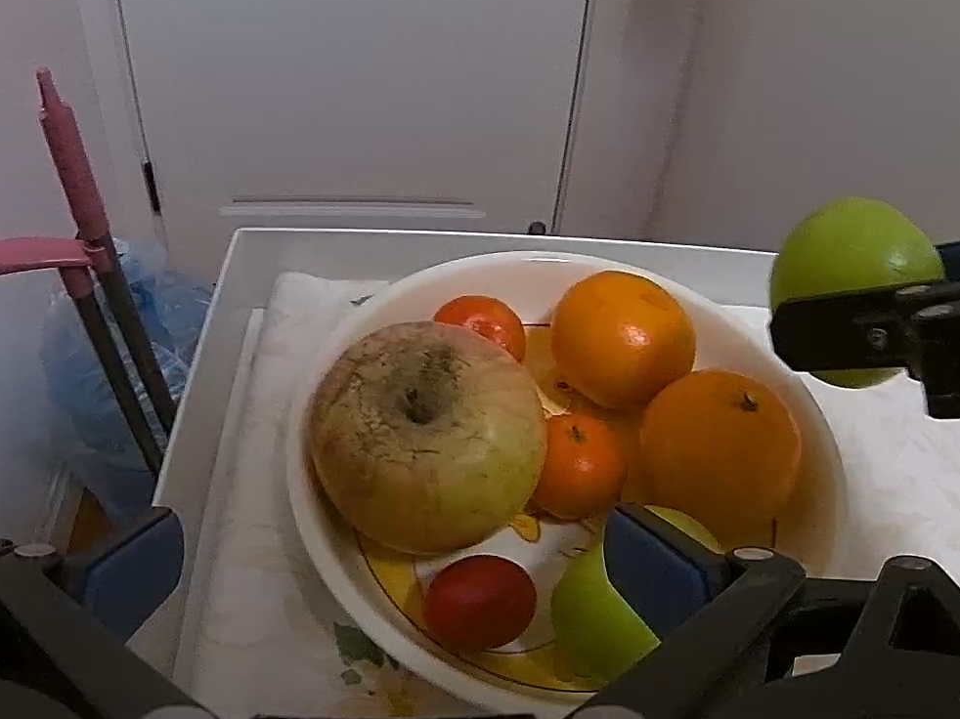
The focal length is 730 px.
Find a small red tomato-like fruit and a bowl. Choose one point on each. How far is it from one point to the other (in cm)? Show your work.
Small red tomato-like fruit: pixel (482, 596), depth ≈ 19.9 cm
Bowl: pixel (488, 675), depth ≈ 19.4 cm
Difference across the image ≈ 2.4 cm
Depth difference = 19.9 - 19.4 = 0.5 cm
Distance = sqrt(difference across the image^2 + depth difference^2) = sqrt(2.4^2 + 0.5^2) = 2.5 cm
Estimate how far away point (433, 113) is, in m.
1.190
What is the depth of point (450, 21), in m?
1.069
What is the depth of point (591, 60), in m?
1.106
